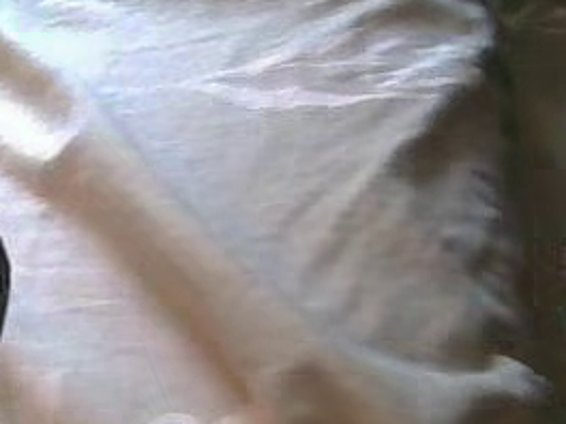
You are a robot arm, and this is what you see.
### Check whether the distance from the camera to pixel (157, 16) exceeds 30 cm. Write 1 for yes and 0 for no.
1

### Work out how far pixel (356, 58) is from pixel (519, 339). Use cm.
16.7 cm

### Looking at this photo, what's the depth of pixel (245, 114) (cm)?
37.7 cm

